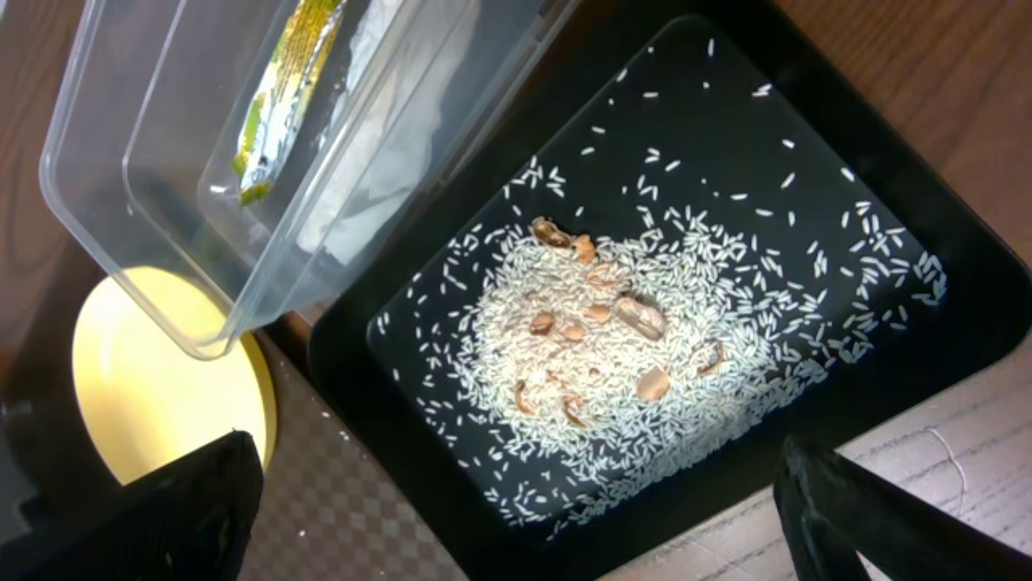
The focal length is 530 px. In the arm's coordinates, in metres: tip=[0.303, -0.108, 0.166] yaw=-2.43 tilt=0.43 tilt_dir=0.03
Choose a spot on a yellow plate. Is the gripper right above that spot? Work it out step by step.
Yellow plate: pixel (166, 401)
Where the gripper would land: (633, 307)
Error right in the image ≈ -0.329 m
Error up in the image ≈ -0.092 m
Image right, in the arm's axes = (cos(yaw), sin(yaw)) = (cos(-2.43), sin(-2.43)) = (-0.757, -0.653)
Image up, in the arm's axes = (-sin(yaw), cos(yaw)) = (0.653, -0.757)
Move = error right × image right + error up × image up = -0.329 × (-0.757, -0.653) + (-0.092) × (0.653, -0.757) = (0.189, 0.284) m
Goal = tip + move = (0.303, -0.108) + (0.189, 0.284) = (0.492, 0.176) m
Length of the move = √(0.189² + 0.284²) = 0.341 m
Lined up (within 0.02 m)? 0.341 ≥ 0.02, so no
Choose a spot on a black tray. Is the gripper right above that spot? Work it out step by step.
Black tray: pixel (961, 338)
Where the gripper would land: (633, 307)
Error right in the image ≈ 0.128 m
Error up in the image ≈ -0.002 m
Image right, in the arm's axes = (cos(yaw), sin(yaw)) = (cos(-2.43), sin(-2.43)) = (-0.757, -0.653)
Image up, in the arm's axes = (-sin(yaw), cos(yaw)) = (0.653, -0.757)
Move = error right × image right + error up × image up = 0.128 × (-0.757, -0.653) + (-0.002) × (0.653, -0.757) = (-0.098, -0.082) m
Goal = tip + move = (0.303, -0.108) + (-0.098, -0.082) = (0.205, -0.190) m
Length of the move = √((-0.098)² + (-0.082)²) = 0.128 m
Lined up (within 0.02 m)? 0.128 ≥ 0.02, so no
